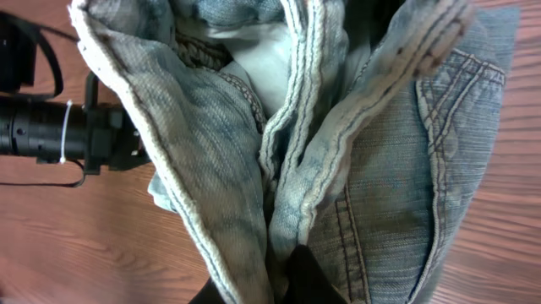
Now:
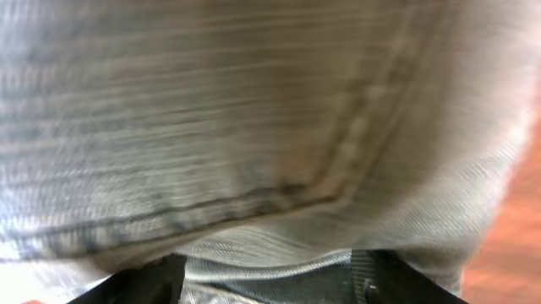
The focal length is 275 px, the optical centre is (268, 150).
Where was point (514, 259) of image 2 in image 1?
[465, 255]
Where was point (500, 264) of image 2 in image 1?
[459, 257]
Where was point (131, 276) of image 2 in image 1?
on the gripper
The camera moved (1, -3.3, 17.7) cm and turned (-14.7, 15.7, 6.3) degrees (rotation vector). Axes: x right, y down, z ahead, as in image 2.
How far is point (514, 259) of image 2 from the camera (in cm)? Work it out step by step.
Match in image 1: (465, 255)
Lens distortion: small
Corrected for the turn = (465, 255) rotated by (14.7, -15.7, -6.3) degrees = (366, 157)
Disparity in x = 366 - 514 = -148 px
Pixels from centre = 366 - 268 = 98 px
Depth = (focal length · move right - pixels from centre · move ahead) / disparity = (275 · 1 - 98 · 17.7) / (-148) = (275 - 1734.6) / (-148) = -1459.6 / (-148) = 9.9 cm
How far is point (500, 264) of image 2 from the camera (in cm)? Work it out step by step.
Match in image 1: (459, 257)
Lens distortion: small
Corrected for the turn = (459, 257) rotated by (14.7, -15.7, -6.3) degrees = (362, 159)
Disparity in x = 362 - 500 = -138 px
Pixels from centre = 362 - 268 = 94 px
Depth = (focal length · move right - pixels from centre · move ahead) / disparity = (275 · 1 - 94 · 17.7) / (-138) = (275 - 1663.8) / (-138) = -1388.8 / (-138) = 10.1 cm
